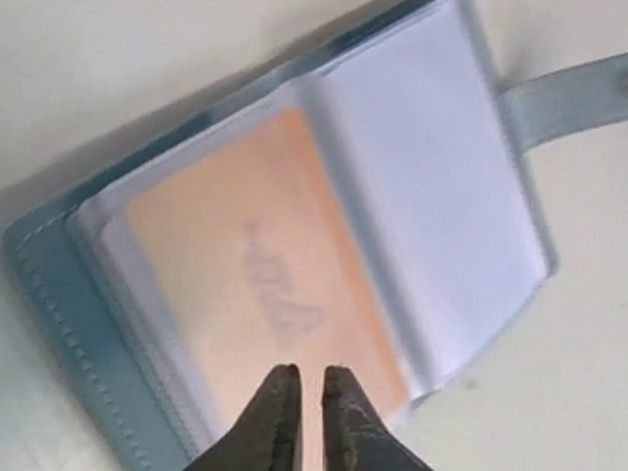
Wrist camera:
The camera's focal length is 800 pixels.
- less depth (the facing pocket @ [446, 194] vs the card holder @ [271, 229]): the card holder
- camera range gap the surface at [494, 41] over the surface at [138, 261]: 9.4 cm
- the surface at [170, 347] depth estimate: 17.0 cm
- distant one of the surface at [610, 269], the surface at [362, 112]: the surface at [610, 269]
